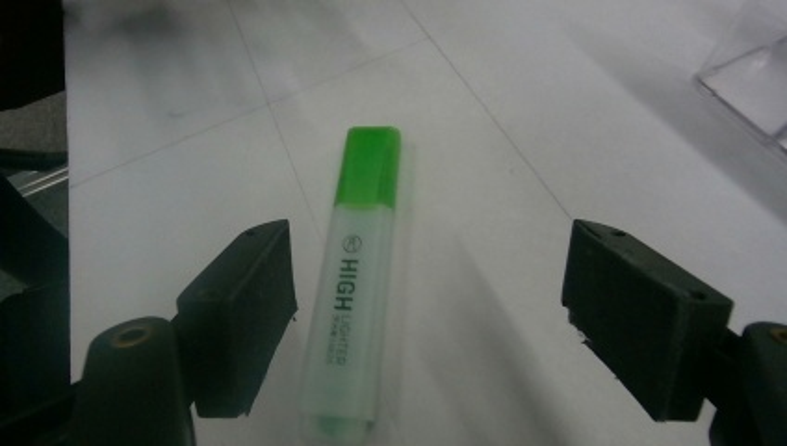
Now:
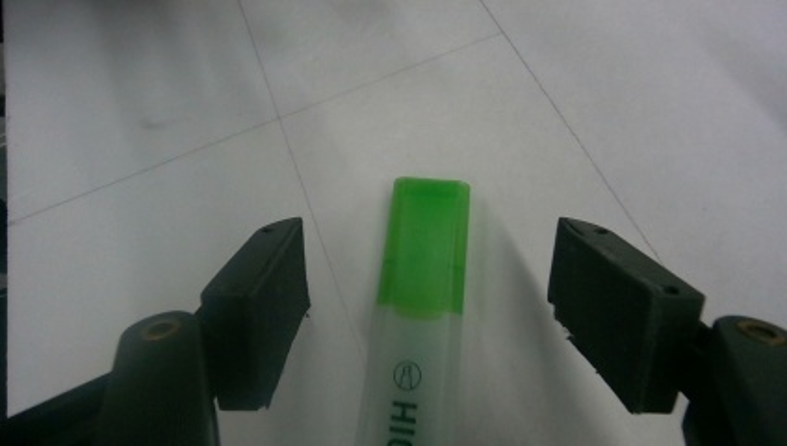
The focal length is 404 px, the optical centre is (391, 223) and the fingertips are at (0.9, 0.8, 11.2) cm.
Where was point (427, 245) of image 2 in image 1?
[366, 165]
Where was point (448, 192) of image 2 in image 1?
[382, 133]
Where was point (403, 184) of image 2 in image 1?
[352, 131]
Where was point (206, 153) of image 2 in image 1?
[214, 131]
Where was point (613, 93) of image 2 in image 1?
[506, 70]
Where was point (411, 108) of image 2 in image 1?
[363, 90]
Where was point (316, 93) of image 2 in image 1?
[296, 85]
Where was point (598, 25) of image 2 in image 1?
[497, 27]
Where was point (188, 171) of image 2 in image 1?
[201, 144]
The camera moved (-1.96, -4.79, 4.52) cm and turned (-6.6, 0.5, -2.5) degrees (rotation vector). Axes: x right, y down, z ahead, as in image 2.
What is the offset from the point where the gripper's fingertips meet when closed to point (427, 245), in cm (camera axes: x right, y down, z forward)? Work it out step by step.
In image 1: (366, 165)
Lens distortion: small
With the camera's turn undone = (366, 165) rotated by (6.6, -0.5, 2.5) degrees = (365, 115)
Parallax in y = 115 − 245 = -130 px
Pixels from centre = 115 − 223 = -108 px
Depth = (focal length × move down − pixels from centre × move ahead) ÷ parallax = (404 × (-4.79) − (-108) × 4.52) ÷ (-130) = (-1935.16 − (-488.16)) ÷ (-130) = -1447 ÷ (-130) = 11.1 cm
Right of the camera = (x − centre x) × depth ÷ focal length = (427 − 391) × 11.1 ÷ 404 = 1.0 cm
Down from the camera = (y − centre y) × depth ÷ focal length = (245 − 223) × 11.1 ÷ 404 = 0.6 cm
Offset = (right, down, depth) − fingertips = (1.0, 0.6, 11.1) − (0.9, 0.8, 11.2) = (0.1, -0.2, -0.1) cm
Would the fingertips close on that exact spot? yes
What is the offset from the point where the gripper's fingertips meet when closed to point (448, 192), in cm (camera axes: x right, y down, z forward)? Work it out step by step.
In image 1: (382, 133)
Lens distortion: small
With the camera's turn undone = (382, 133) rotated by (6.6, -0.5, 2.5) degrees = (383, 82)
Parallax in y = 82 − 192 = -110 px
Pixels from centre = 82 − 223 = -141 px
Depth = (focal length × move down − pixels from centre × move ahead) ÷ parallax = (404 × (-4.79) − (-141) × 4.52) ÷ (-110) = (-1935.16 − (-637.32)) ÷ (-110) = -1297.84 ÷ (-110) = 11.8 cm
Right of the camera = (x − centre x) × depth ÷ focal length = (448 − 391) × 11.8 ÷ 404 = 1.7 cm
Down from the camera = (y − centre y) × depth ÷ focal length = (192 − 223) × 11.8 ÷ 404 = -0.9 cm
Offset = (right, down, depth) − fingertips = (1.7, -0.9, 11.8) − (0.9, 0.8, 11.2) = (0.8, -1.7, 0.6) cm
Would the fingertips close on that exact spot? maybe
